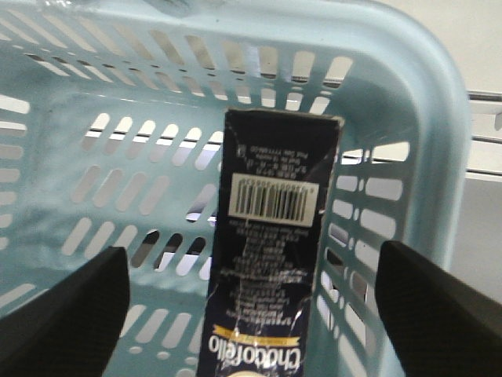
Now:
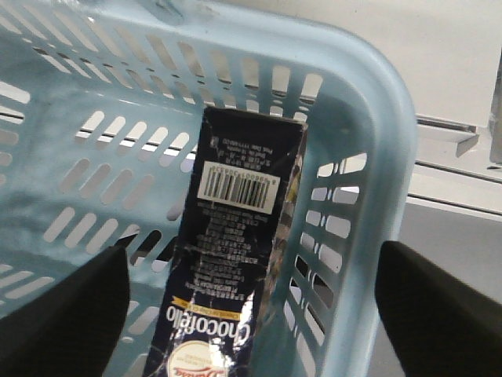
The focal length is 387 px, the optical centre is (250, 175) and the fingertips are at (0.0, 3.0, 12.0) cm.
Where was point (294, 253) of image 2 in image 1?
[324, 246]
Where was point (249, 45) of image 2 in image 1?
[266, 32]
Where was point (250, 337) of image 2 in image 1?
[301, 362]
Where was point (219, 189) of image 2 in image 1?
[252, 204]
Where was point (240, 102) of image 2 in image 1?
[254, 92]
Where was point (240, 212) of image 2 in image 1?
[278, 228]
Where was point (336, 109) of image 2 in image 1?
[367, 93]
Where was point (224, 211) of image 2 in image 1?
[261, 229]
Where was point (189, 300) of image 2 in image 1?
[232, 329]
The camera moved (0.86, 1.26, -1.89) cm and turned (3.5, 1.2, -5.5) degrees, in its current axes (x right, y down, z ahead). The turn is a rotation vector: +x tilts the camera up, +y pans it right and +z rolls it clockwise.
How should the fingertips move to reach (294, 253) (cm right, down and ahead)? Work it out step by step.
Same point in image 1: (324, 246)
Lens distortion: small
With the camera's turn undone = (324, 246) rotated by (-3.5, -1.2, 5.5) degrees = (308, 277)
Shift in y = 277 - 253 = 24 px
Pixels from centre = 277 - 175 = 102 px
Depth = (focal length * move down - pixels from centre * move ahead) / shift = (387 * 1.26 - 102 * (-1.89)) / 24 = (487.62 - (-192.78)) / 24 = 680.4 / 24 = 28.3 cm
Right of the camera = (x - centre x) * depth / focal length = (294 - 250) * 28.3 / 387 = 3.2 cm
Down from the camera = (y - centre y) * depth / focal length = (253 - 175) * 28.3 / 387 = 5.7 cm
From the fingertips = (right, down, depth) - fingertips = (3.2, 5.7, 28.3) - (0.0, 3.0, 12.0) = (3.2, 2.7, 16.3) cm
If I closed now, would that point be between the fingertips? no
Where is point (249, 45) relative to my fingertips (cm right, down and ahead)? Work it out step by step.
Same point in image 1: (266, 32)
Lens distortion: small
With the camera's turn undone = (266, 32) rotated by (-3.5, -1.2, 5.5) degrees = (270, 60)
Shift in x = 270 - 249 = 21 px
Pixels from centre = 270 - 250 = 20 px
Depth = (focal length * move right - pixels from centre * move ahead) / shift = (387 * 0.86 - 20 * (-1.89)) / 21 = (332.82 - (-37.8)) / 21 = 370.62 / 21 = 17.6 cm
Right of the camera = (x - centre x) * depth / focal length = (249 - 250) * 17.6 / 387 = 0.0 cm
Down from the camera = (y - centre y) * depth / focal length = (45 - 175) * 17.6 / 387 = -5.9 cm
From the fingertips = (right, down, depth) - fingertips = (0.0, -5.9, 17.6) - (0.0, 3.0, 12.0) = (0.0, -8.9, 5.6) cm
If I closed now, would that point be between the fingertips? no
